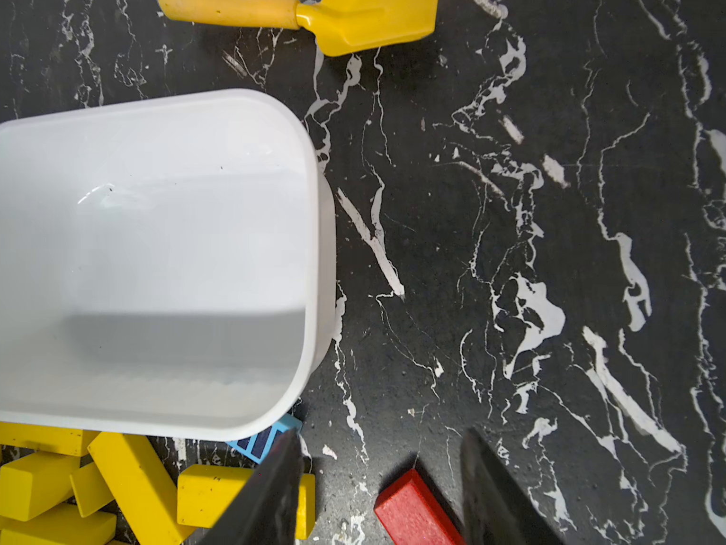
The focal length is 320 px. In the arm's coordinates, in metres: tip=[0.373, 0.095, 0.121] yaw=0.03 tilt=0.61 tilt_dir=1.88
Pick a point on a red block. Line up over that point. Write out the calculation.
Red block: pixel (412, 513)
Spot straight below the gripper: (415, 373)
Gap right in the picture ≈ 0.000 m
Gap up in the picture ≈ -0.070 m
Picture right, in the arm's axes = (cos(yaw), sin(yaw)) = (cos(0.03), sin(0.03)) = (1.000, 0.030)
Picture up, in the arm's axes = (-sin(yaw), cos(yaw)) = (-0.030, 1.000)
Move = gap right × picture right + gap up × picture up = 0.000 × (1.000, 0.030) + (-0.070) × (-0.030, 1.000) = (0.002, -0.070) m
Target = tip + move = (0.373, 0.095) + (0.002, -0.070) = (0.375, 0.025) m
Length of the move = √(0.002² + (-0.070)²) = 0.070 m
Lined up before moving (within 0.02 m)? 0.070 ≥ 0.02, so no
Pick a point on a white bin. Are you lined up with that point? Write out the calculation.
White bin: pixel (315, 222)
Spot straight below the gripper: (415, 373)
Gap right in the picture ≈ -0.041 m
Gap up in the picture ≈ 0.074 m
Picture right, in the arm's axes = (cos(yaw), sin(yaw)) = (cos(0.03), sin(0.03)) = (1.000, 0.030)
Picture up, in the arm's axes = (-sin(yaw), cos(yaw)) = (-0.030, 1.000)
Move = gap right × picture right + gap up × picture up = -0.041 × (1.000, 0.030) + 0.074 × (-0.030, 1.000) = (-0.043, 0.073) m
Target = tip + move = (0.373, 0.095) + (-0.043, 0.073) = (0.330, 0.168) m
Length of the move = √((-0.043)² + 0.073²) = 0.085 m
Lined up (within 0.02 m)? 0.085 ≥ 0.02, so no
